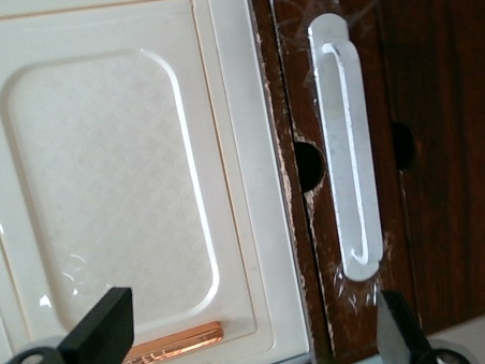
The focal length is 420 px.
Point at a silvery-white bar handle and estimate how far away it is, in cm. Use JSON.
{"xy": [334, 54], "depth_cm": 29.8}
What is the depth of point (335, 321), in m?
0.344
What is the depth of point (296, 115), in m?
0.311
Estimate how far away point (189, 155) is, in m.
0.307
